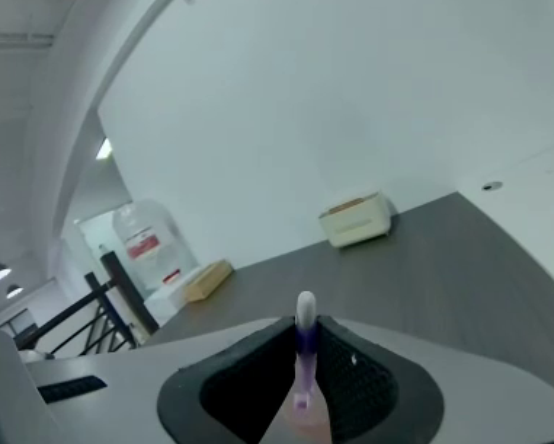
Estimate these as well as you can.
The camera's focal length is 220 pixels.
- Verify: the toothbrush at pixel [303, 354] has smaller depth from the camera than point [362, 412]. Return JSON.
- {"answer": false}
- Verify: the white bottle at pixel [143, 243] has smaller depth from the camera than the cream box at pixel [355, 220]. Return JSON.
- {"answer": false}
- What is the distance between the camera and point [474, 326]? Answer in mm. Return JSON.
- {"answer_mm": 193}
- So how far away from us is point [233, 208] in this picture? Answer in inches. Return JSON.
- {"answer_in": 34.2}
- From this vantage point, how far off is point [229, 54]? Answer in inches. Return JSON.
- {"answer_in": 25.6}
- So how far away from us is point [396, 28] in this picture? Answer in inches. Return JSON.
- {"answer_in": 16.7}
